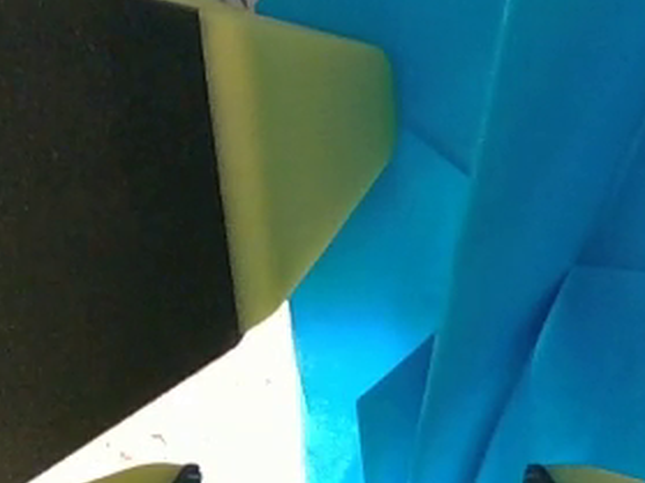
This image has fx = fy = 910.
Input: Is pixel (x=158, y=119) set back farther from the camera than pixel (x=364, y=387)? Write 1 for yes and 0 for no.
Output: 0
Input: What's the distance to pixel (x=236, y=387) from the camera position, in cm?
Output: 15.6 centimeters.
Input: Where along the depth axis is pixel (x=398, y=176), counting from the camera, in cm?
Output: 13.1 centimeters.
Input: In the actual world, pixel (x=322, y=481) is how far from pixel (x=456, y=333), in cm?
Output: 3.5 centimeters.
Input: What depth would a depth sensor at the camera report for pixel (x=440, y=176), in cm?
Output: 12.9 centimeters.
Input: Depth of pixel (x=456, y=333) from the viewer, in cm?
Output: 12.8 centimeters.
